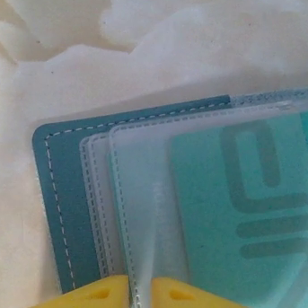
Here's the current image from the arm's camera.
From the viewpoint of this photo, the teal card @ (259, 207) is 10 cm away.
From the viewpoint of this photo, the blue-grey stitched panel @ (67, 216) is 9 cm away.
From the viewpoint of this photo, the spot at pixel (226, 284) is 10 cm away.
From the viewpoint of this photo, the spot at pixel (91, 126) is 10 cm away.
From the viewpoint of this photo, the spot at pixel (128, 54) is 11 cm away.
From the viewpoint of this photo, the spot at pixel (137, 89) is 11 cm away.
